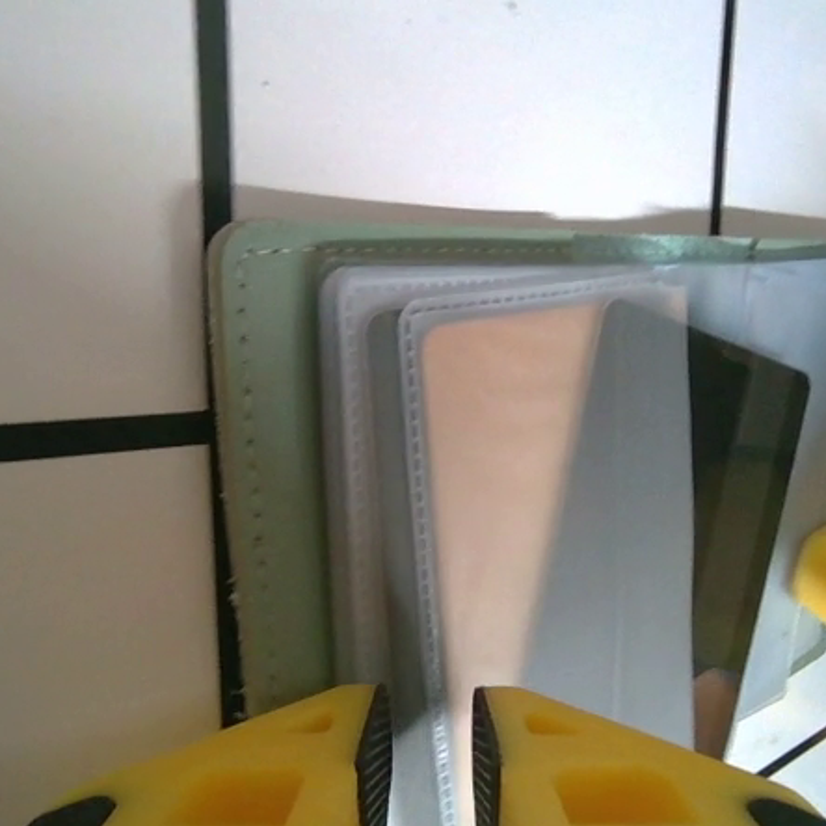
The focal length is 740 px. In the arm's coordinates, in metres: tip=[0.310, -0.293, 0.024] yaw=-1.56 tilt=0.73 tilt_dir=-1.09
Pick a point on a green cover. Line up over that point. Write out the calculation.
Green cover: at (268, 265)
Where the gripper would land: (426, 715)
Error right in the image: about -0.015 m
Error up in the image: about 0.056 m
Image right, in the arm's axes = (cos(yaw), sin(yaw)) = (cos(-1.56), sin(-1.56)) = (0.011, -1.000)
Image up, in the arm's axes = (-sin(yaw), cos(yaw)) = (1.000, 0.011)
Move = error right * image right + error up * image up = -0.015 * (0.011, -1.000) + 0.056 * (1.000, 0.011) = (0.056, 0.016) m
New position = tip + move = (0.310, -0.293) + (0.056, 0.016) = (0.366, -0.277) m
Length of the move = sqrt(0.056^2 + 0.016^2) = 0.058 m
Lined up before the move (within 0.02 m)? 0.058 >= 0.02, so no
